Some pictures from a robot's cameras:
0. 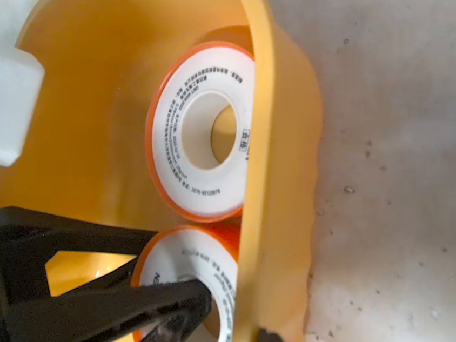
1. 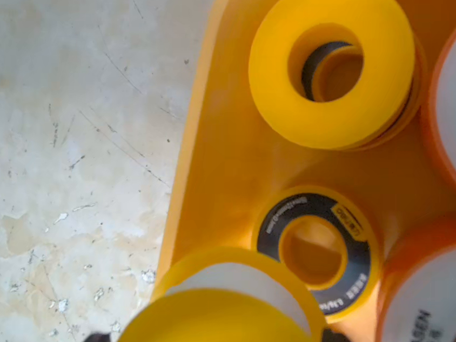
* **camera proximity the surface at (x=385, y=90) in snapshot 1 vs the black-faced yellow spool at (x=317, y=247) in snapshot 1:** the surface at (x=385, y=90) in snapshot 1
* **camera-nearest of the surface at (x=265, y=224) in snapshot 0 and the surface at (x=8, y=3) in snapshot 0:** the surface at (x=265, y=224) in snapshot 0
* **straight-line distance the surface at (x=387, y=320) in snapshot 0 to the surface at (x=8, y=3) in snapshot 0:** 40.5 centimeters
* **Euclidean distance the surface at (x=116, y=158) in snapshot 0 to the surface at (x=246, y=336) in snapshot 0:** 14.2 centimeters
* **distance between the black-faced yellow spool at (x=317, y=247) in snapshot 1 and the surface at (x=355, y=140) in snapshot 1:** 5.5 centimeters
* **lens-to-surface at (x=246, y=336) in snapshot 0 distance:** 9.2 centimeters
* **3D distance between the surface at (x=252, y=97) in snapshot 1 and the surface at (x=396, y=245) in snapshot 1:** 8.3 centimeters
